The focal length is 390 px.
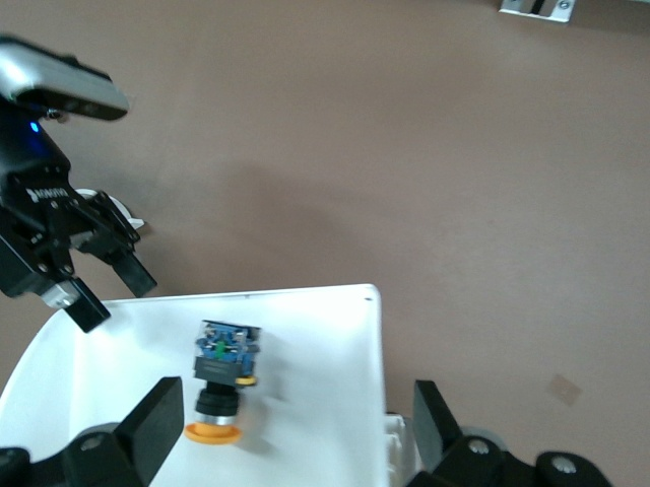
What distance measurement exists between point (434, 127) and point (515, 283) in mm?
215

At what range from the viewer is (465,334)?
45.6cm

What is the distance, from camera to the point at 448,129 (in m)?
0.49

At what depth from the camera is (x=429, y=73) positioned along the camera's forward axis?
50.6 cm

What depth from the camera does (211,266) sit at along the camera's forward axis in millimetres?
534

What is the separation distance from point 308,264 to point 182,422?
0.36m

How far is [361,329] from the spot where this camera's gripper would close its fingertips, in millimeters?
115

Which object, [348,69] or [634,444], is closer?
[634,444]

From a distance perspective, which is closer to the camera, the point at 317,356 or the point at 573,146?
the point at 317,356

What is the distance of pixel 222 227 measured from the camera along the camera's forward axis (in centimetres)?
53.8

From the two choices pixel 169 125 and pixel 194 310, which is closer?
pixel 194 310

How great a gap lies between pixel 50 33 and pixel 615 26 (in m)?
0.83

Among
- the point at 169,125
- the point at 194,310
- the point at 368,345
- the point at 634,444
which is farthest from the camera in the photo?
the point at 169,125

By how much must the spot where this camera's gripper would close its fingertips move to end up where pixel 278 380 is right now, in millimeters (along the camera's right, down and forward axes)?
(-25, 40, 123)

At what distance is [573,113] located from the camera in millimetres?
462

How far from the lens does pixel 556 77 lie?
472mm

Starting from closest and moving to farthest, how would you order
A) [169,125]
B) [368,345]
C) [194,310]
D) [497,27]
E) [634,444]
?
[368,345]
[194,310]
[634,444]
[497,27]
[169,125]

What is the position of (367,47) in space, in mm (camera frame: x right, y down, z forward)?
(53, -268, 528)

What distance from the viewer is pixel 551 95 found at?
1.541ft

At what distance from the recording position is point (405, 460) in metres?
0.43

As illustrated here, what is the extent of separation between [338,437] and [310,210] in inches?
11.98

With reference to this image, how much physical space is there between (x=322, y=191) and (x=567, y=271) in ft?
1.00

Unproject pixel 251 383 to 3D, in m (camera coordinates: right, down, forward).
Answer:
(-0.053, 0.095, 0.270)

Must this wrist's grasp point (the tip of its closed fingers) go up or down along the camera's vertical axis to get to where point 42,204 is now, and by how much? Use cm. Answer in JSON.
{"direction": "up", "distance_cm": 9.1}

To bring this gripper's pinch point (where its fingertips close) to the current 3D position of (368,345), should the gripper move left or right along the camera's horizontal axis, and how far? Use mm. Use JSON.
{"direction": "right", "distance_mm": 39}

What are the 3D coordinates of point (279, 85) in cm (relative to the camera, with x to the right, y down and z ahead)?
(-6.7, -22.3, 54.8)

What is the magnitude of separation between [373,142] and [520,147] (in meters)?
0.18
